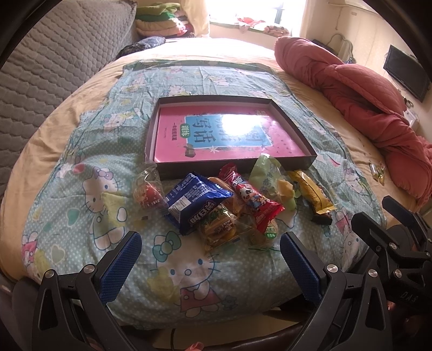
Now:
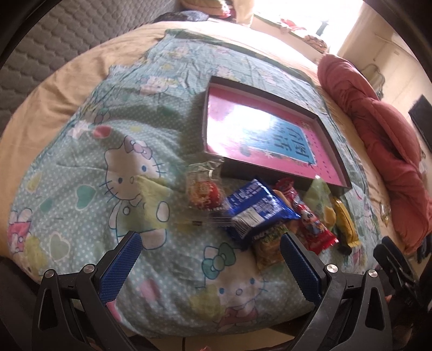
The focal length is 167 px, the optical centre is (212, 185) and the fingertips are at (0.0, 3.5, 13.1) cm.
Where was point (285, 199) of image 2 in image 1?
[222, 183]
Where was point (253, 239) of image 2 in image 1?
[190, 223]
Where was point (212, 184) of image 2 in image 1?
[148, 184]
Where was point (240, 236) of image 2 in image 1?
[178, 222]
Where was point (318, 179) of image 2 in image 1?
[263, 156]
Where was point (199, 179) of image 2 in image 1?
[139, 183]
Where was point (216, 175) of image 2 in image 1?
[155, 177]
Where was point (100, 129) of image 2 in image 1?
[78, 166]
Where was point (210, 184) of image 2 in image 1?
[146, 185]
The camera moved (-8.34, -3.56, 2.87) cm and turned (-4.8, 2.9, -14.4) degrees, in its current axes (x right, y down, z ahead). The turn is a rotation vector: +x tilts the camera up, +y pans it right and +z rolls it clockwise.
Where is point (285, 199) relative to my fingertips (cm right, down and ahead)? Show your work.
Match in image 1: (222, 183)
Lens distortion: too large to triangulate
Depth: about 18.8 cm
Right of the camera: about 8.8 cm
Down from the camera: about 1.8 cm
From the fingertips = (right, down, depth) - fingertips = (8.8, 1.8, 18.8) - (0.0, 3.5, 13.1) = (8.8, -1.7, 5.7) cm
Would the fingertips close on that exact spot? no
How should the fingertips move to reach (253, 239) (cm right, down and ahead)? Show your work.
Match in image 1: (190, 223)
Lens distortion: small
With the camera's turn undone = (190, 223) rotated by (4.8, -2.9, 14.4) degrees = (175, 201)
Shift in x = 175 - 253 = -78 px
Pixels from centre = 175 - 212 = -37 px
Depth = (focal length * move right - pixels from centre * move ahead) / shift = (167 * (-8.34) - (-37) * 2.87) / (-78) = (-1392.78 - (-106.19)) / (-78) = -1286.59 / (-78) = 16.5 cm
Right of the camera: about 4.2 cm
Down from the camera: about 5.7 cm
From the fingertips = (right, down, depth) - fingertips = (4.2, 5.7, 16.5) - (0.0, 3.5, 13.1) = (4.2, 2.2, 3.4) cm
Would the fingertips close on that exact spot? no
